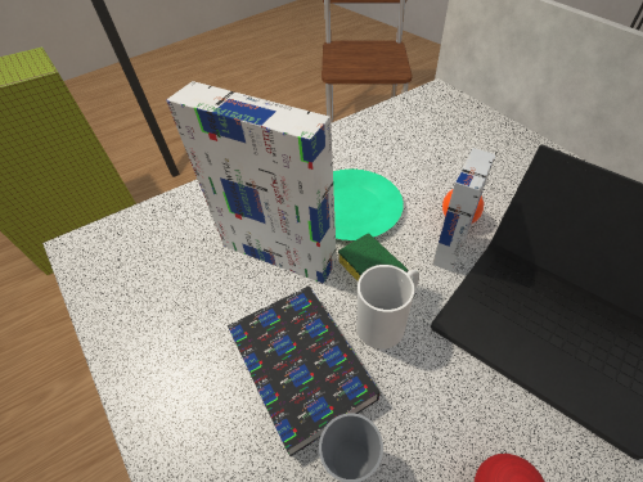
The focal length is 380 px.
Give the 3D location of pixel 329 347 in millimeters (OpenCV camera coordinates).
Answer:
(13, 149, 532)

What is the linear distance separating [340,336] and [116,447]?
114.7cm

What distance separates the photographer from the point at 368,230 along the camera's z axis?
70.3 cm

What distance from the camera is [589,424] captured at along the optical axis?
18.02 inches

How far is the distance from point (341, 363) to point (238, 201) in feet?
0.91

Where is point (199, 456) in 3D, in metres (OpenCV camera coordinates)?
(-0.151, 0.271, 0.482)

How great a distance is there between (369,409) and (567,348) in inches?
11.95

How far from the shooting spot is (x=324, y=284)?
644 millimetres

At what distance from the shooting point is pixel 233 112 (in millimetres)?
477

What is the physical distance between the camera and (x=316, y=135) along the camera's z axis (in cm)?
44.6

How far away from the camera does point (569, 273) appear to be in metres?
0.59

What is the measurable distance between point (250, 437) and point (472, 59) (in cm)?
97.2

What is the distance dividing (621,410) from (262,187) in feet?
1.85

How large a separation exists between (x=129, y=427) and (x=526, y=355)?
0.55 m

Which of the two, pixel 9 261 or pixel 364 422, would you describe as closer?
pixel 364 422

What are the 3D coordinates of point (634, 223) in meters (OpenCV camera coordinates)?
(0.442, -0.026, 0.509)

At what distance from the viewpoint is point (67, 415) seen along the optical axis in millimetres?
1363

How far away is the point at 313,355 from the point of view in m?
0.53

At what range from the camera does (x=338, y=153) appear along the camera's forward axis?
0.88m
